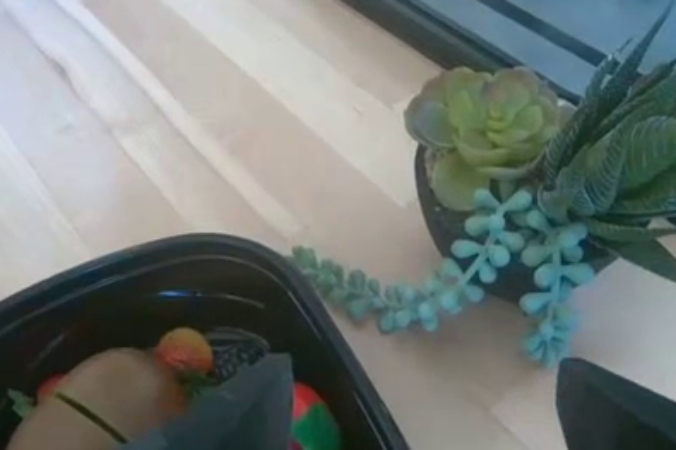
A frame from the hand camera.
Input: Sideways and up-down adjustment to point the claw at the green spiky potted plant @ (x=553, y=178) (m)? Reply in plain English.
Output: Depth aside, aligning with the green spiky potted plant @ (x=553, y=178) needs a move of 0.053 meters right and 0.025 meters up.
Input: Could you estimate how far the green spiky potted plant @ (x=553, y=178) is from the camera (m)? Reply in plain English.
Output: The green spiky potted plant @ (x=553, y=178) sits 0.202 meters from the camera.
